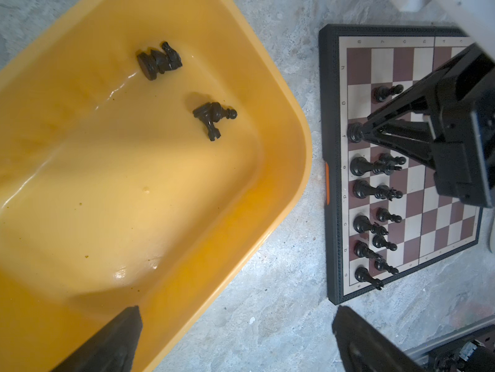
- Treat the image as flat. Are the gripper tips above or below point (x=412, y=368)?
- above
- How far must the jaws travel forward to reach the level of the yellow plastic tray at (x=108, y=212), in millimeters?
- ~93 millimeters
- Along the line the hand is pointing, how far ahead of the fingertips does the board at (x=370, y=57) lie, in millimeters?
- ~192 millimeters
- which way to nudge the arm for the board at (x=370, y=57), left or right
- right
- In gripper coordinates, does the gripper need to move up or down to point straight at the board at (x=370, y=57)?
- up
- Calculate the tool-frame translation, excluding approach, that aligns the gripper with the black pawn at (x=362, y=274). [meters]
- 0.157 meters right / 0.105 meters down
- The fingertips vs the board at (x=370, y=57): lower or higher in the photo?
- lower
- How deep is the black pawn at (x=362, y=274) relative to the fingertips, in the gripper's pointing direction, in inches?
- ~5.0 inches
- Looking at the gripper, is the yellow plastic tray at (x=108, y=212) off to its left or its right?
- left
